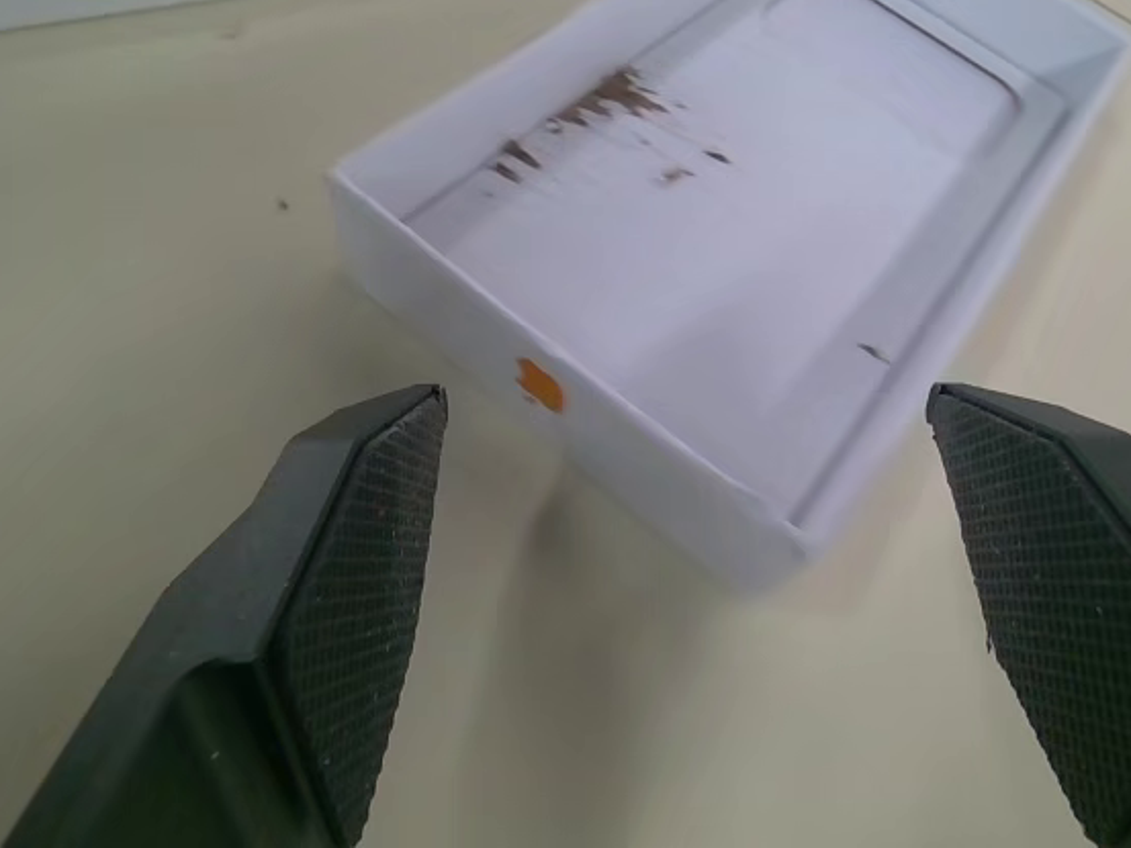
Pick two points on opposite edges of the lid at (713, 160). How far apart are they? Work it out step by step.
Actual size ≈ 10.7 cm
Edges: (534, 41), (968, 330)
Size in pixels = √((968 - 534)² + (330 - 41)²) = 521 px
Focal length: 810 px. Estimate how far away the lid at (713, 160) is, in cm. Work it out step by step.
Distance = focal length × actual size / size in pixels = 810 × 10.7 / 521 = 16.6 cm
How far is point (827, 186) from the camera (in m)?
0.191
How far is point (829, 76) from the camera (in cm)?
21.6
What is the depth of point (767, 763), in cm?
11.8
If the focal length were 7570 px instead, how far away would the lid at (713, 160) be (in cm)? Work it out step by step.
Distance = focal length × actual size / size in pixels = 7570 × 10.7 / 521 = 155.5 cm
